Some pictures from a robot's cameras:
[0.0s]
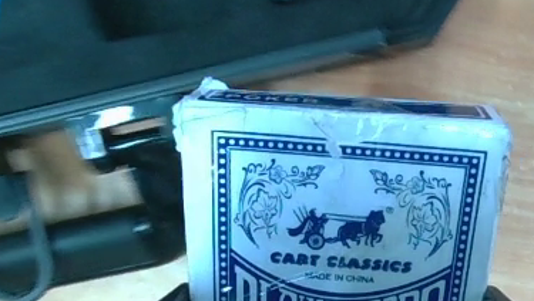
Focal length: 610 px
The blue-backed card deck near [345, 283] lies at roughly 12.7 centimetres from the camera.
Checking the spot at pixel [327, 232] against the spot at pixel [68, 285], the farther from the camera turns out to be the spot at pixel [68, 285].
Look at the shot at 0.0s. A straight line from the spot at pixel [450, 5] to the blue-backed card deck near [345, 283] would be 9.3 centimetres long.
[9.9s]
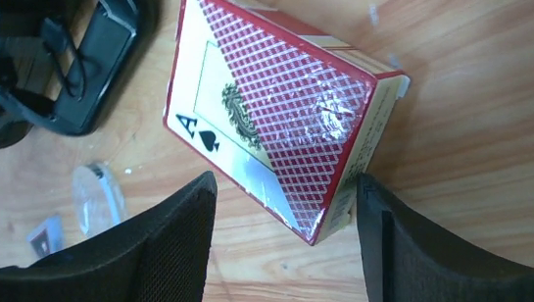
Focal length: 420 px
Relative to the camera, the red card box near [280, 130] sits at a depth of 14.3 centimetres.
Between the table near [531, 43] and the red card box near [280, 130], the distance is 7.9 centimetres.
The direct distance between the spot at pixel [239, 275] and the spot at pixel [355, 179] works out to 10.0 centimetres.
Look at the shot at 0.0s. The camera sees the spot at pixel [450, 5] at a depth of 17.6 centimetres.
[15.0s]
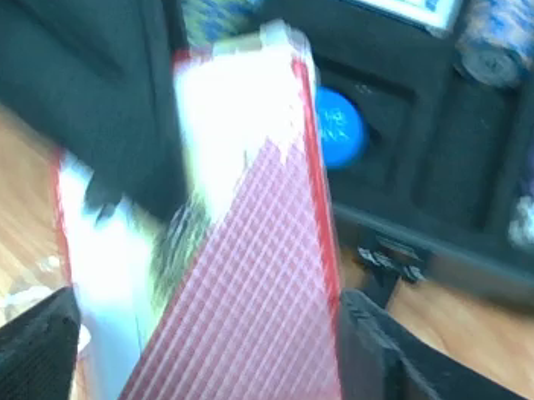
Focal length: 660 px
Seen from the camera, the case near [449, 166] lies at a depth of 37.2 centimetres.
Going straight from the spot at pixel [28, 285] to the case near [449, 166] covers 24.2 centimetres.
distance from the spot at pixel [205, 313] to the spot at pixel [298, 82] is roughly 5.9 centimetres
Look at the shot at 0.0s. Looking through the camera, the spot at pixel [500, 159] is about 11.6 centimetres away.
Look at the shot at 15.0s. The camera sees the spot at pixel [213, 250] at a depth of 15.6 centimetres.
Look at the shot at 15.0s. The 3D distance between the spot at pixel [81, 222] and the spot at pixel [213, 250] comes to 3.3 centimetres.
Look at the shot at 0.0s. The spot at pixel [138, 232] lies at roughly 22.4 centimetres from the camera.
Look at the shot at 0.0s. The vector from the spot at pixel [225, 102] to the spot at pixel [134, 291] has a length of 15.1 centimetres.
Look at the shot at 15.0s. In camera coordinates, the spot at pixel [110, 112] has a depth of 15.0 centimetres.
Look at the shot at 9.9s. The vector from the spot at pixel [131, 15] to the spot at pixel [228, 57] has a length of 7.3 centimetres.
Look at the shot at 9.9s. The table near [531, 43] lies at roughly 10.4 centimetres from the camera.
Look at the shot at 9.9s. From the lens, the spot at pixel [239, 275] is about 21.5 centimetres away.
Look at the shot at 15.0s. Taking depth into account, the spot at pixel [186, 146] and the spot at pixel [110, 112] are 1.9 centimetres apart.
